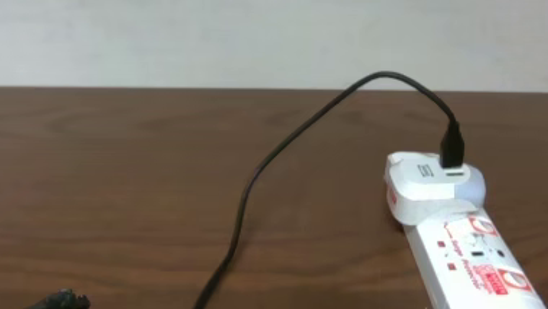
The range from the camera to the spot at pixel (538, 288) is 31.6 cm.
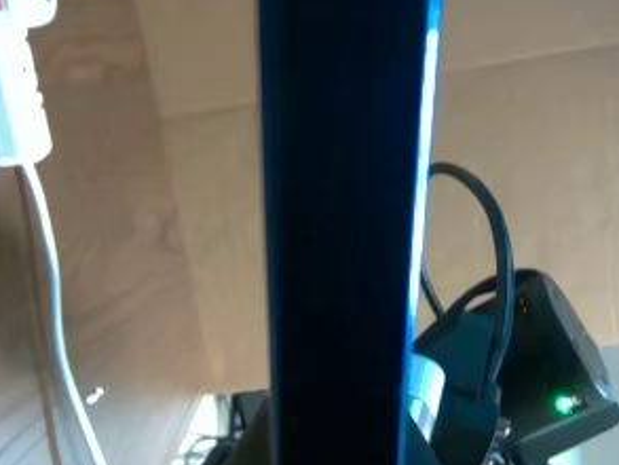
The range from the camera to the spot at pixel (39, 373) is 56.6 cm.
